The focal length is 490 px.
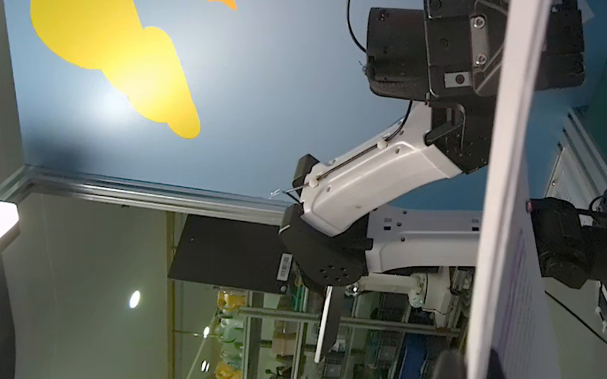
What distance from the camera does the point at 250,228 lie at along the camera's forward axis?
117.3cm

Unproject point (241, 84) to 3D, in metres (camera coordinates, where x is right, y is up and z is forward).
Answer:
(-0.096, 0.173, 0.893)

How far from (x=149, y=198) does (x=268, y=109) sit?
276 mm

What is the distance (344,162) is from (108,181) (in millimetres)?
651

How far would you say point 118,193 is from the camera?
103.8 centimetres

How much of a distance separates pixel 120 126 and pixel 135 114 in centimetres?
3.7

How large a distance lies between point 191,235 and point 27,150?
1.018ft

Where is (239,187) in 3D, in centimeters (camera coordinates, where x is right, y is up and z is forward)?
(-10.6, 1.2, 101.2)

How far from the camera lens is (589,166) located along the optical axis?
2.292ft

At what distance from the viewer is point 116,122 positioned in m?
0.984

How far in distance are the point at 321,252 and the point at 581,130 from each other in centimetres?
50.0

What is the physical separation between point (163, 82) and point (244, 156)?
0.175m

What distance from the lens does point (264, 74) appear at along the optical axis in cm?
87.5

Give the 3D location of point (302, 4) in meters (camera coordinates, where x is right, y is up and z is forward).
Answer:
(-0.001, 0.278, 0.794)

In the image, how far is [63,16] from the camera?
892 millimetres

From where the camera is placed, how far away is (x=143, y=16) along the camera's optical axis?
864 millimetres

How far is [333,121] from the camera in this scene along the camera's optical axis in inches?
35.34

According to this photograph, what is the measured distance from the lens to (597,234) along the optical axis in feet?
1.811
